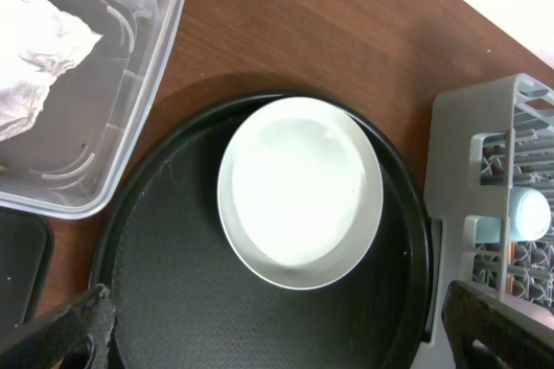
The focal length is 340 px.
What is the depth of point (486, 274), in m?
0.36
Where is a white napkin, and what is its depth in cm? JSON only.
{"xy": [20, 41], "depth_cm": 22.4}
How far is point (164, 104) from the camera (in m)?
0.30
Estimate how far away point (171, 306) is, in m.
0.29
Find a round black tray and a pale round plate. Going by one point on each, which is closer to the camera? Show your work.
Round black tray: pixel (205, 317), depth ≈ 30.0 cm
Pale round plate: pixel (300, 187), depth ≈ 35.2 cm
Depths: 30.0 < 35.2
Closer to the camera: round black tray
